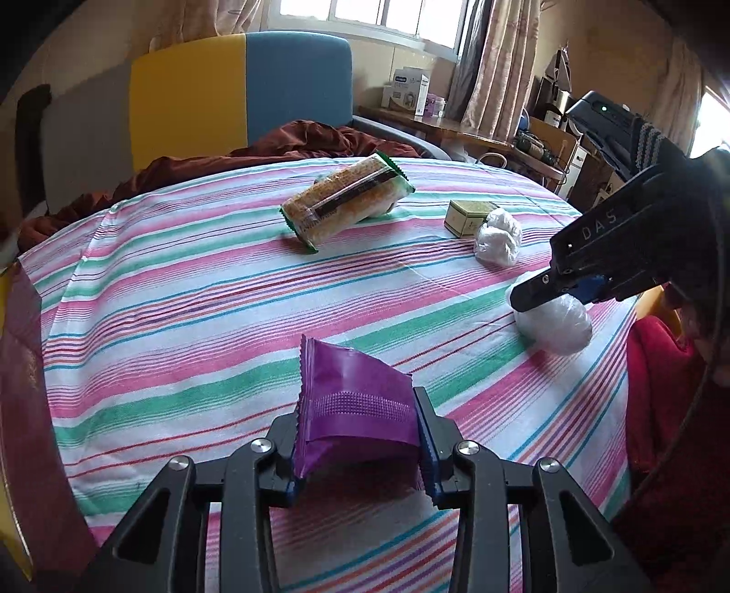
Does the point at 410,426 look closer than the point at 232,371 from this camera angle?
Yes

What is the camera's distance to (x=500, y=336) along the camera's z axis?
0.17 metres

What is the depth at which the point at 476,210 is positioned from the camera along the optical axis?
0.825ft

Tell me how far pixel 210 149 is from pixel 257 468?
89.5 cm

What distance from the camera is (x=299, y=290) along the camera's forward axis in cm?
18.0

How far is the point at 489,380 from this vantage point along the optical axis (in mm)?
149

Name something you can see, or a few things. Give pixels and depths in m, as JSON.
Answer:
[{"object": "crinkled purple foil snack packet", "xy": [354, 406], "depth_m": 0.088}]

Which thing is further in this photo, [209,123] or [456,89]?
[456,89]

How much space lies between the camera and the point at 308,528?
86mm

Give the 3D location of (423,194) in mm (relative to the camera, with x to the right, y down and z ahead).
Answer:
(78, -161, 331)

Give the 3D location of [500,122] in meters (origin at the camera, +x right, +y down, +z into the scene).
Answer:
(0.796, -1.138, 1.176)

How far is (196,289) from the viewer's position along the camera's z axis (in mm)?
166

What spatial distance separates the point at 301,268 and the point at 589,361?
9.27 inches

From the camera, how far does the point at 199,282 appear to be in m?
0.17

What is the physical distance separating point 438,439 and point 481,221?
243 mm

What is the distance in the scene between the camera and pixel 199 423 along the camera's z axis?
4.25 inches

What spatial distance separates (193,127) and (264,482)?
90.9 cm

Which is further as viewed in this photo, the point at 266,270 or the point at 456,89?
the point at 456,89
